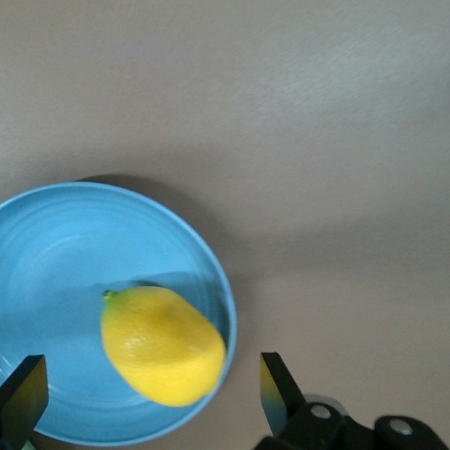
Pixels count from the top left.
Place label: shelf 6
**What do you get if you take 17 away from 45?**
Taking 17 away from 45 leaves 28.

**Question for the scene: gripper goes 6 centimeters ahead in its facing direction — is the lemon at x=162, y=346 still beyond it? Answer in JSON.**
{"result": false}

**The blue plate at x=36, y=282, relative to the gripper: left side or right side? Answer in JSON.**
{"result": "left"}

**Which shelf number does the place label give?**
Shelf 6

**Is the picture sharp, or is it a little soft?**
A little soft

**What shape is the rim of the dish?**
The rim of the dish is round.

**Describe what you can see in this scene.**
A yellow lemon sits on a blue dish on a plain greyish surface. The dish is partly cut off at the left, and the dark fingers of a gripper show along the bottom edge.

